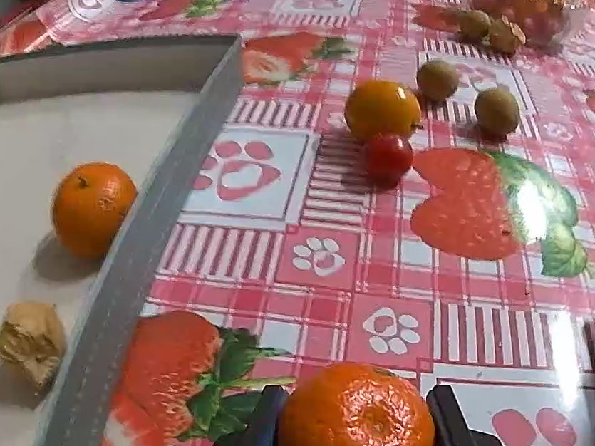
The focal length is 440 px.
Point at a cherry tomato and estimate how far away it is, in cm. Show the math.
Position in the image: (387, 155)
Edge pixels: (387, 133), (387, 187)
Apparent span = 187 - 133 = 54 px
Real span ≈ 2.4 cm
Depth = focal length * real span / apparent span = 440 * 2.4 / 54 = 19.6 cm
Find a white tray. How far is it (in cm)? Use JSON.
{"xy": [30, 107], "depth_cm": 22.0}
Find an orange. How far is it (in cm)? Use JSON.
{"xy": [355, 428], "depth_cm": 9.2}
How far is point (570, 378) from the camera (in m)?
0.14
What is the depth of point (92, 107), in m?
0.22
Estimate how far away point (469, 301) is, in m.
0.16
